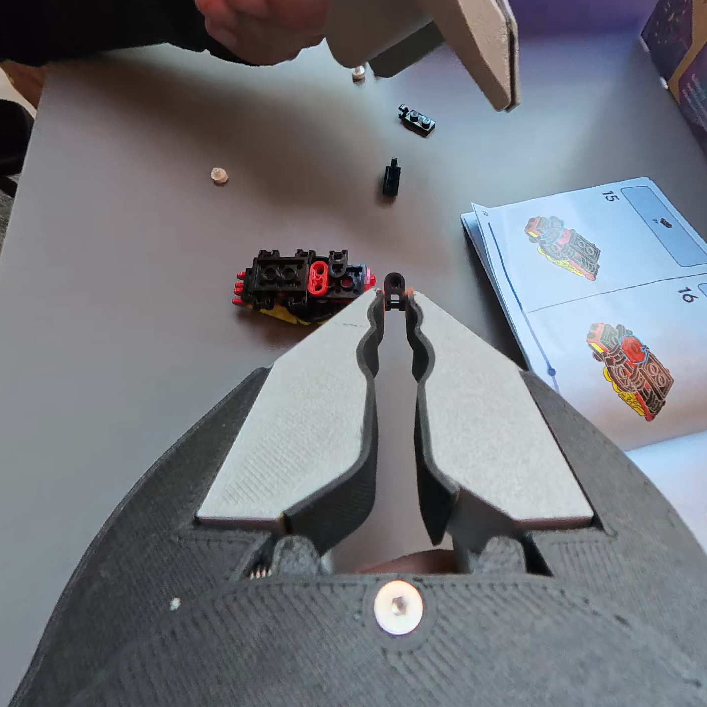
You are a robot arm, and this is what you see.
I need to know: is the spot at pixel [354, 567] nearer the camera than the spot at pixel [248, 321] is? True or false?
true
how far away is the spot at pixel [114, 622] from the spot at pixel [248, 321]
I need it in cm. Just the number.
15
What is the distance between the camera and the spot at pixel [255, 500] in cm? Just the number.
7
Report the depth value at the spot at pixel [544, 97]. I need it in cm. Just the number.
21
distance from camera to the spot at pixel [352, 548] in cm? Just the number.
16
